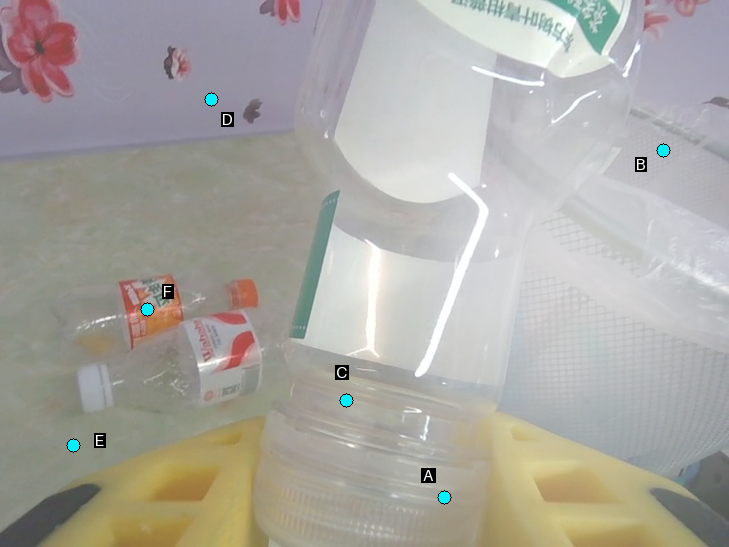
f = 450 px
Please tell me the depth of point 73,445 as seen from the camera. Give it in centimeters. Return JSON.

{"result_cm": 31.1}

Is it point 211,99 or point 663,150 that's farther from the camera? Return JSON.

{"result": "point 211,99"}

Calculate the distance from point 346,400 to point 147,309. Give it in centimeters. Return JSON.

{"result_cm": 32.8}

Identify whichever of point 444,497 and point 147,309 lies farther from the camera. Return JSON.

{"result": "point 147,309"}

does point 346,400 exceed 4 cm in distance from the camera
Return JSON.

{"result": true}

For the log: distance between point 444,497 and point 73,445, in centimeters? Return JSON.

{"result_cm": 34.1}

